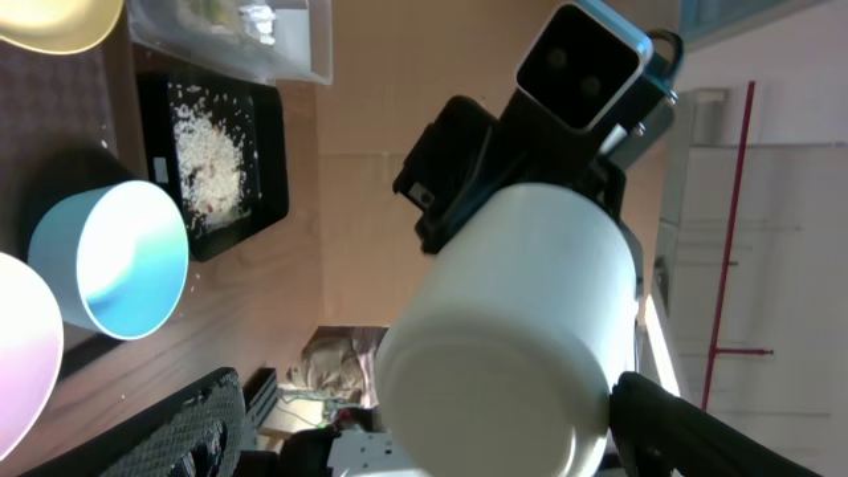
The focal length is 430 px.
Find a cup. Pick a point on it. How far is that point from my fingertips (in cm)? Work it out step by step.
Where the fingertips would meet: at (423, 391), depth ≈ 9.5 cm
Cup: at (110, 240), depth ≈ 35.0 cm
Forward = object depth - fingertip depth = 35.0 - 9.5 = 25.5 cm
Right of the fingertips ≈ -26.0 cm
Down from the fingertips ≈ -3.3 cm
Distance = √(forward² + right² + down²) = √(25.5² + (-26.0)² + (-3.3)²) = 36.6 cm
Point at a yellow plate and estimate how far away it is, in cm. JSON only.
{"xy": [57, 27], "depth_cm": 29.6}
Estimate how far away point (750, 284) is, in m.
2.760
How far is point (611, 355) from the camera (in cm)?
9.8
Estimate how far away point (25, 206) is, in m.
0.282
